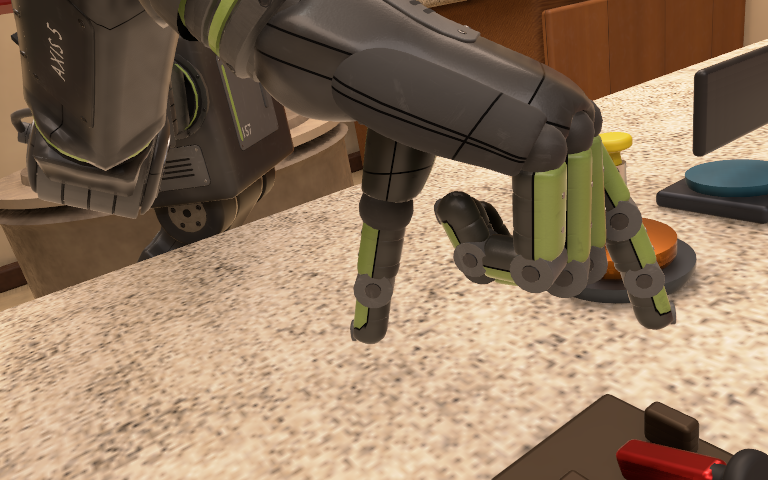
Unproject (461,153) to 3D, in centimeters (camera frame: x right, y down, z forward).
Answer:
(2.2, -2.4, 15.9)

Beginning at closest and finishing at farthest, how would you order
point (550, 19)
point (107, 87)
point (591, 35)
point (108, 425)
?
point (107, 87), point (108, 425), point (550, 19), point (591, 35)

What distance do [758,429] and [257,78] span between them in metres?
0.309

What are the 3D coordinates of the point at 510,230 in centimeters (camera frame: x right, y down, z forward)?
(13.8, -1.0, 61.5)

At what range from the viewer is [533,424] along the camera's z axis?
0.335 m

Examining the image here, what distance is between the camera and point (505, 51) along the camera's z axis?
17.8 cm

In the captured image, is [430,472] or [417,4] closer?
[417,4]

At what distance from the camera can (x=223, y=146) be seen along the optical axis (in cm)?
81.6

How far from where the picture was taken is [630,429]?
0.991 ft

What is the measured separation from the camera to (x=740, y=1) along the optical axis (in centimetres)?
354.4

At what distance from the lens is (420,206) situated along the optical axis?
74.4 centimetres

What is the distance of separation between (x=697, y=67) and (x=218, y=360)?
4.303 ft

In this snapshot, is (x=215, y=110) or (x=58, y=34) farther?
(x=215, y=110)

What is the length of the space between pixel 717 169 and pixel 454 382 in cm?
39.5

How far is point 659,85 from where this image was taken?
120.0cm

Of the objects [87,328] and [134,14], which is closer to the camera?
[134,14]

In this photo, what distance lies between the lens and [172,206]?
0.882 metres

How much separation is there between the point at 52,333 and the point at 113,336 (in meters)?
0.085

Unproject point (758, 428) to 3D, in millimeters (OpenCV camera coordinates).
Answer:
(201, 101, 302)

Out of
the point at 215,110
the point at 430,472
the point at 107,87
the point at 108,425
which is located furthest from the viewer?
the point at 215,110

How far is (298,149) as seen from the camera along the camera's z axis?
2.491m

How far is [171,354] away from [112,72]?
306 mm

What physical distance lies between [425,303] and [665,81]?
3.328 feet
